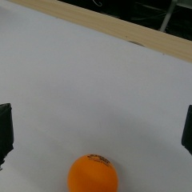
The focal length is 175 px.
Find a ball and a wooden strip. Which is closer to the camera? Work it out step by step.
Ball: pixel (93, 175), depth ~ 12.9 cm
Wooden strip: pixel (150, 36), depth ~ 31.4 cm
Comparison: 12.9 < 31.4
Closer to the camera: ball
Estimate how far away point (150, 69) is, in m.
0.24
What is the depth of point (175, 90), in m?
0.21
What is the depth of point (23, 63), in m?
0.25
